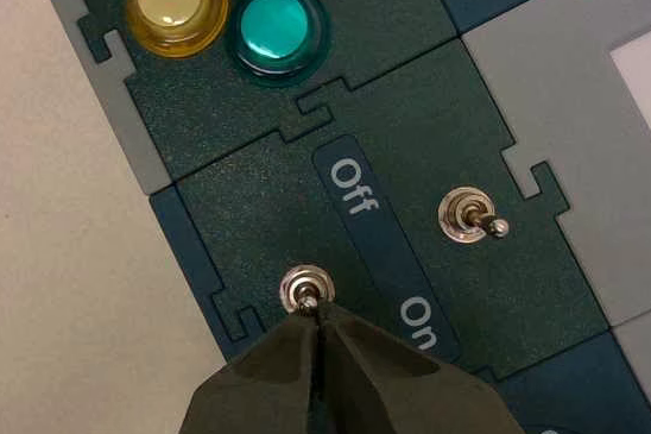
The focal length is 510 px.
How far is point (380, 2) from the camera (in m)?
0.156
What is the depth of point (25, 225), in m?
0.168
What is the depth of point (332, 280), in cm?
15.6
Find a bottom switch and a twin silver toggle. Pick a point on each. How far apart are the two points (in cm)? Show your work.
Bottom switch: at (304, 289), depth: about 15.7 cm
Twin silver toggle: at (468, 215), depth: about 14.8 cm
Difference in the image plane: about 5.3 cm
Depth difference = 15.7 - 14.8 = 0.9 cm
Total distance = sqrt(difference in the image plane^2 + depth difference^2) = sqrt(5.3^2 + 0.9^2) = 5.4 cm
